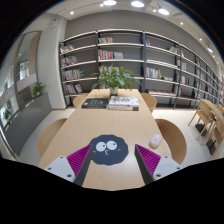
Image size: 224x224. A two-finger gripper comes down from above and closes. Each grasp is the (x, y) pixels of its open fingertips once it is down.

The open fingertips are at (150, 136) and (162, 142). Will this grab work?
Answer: Yes

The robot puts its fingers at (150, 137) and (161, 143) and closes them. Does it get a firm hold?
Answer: Yes

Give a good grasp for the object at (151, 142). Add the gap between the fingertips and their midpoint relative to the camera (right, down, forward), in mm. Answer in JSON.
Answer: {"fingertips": [[149, 138], [160, 144]], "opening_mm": 80, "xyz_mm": [244, 171, 435]}

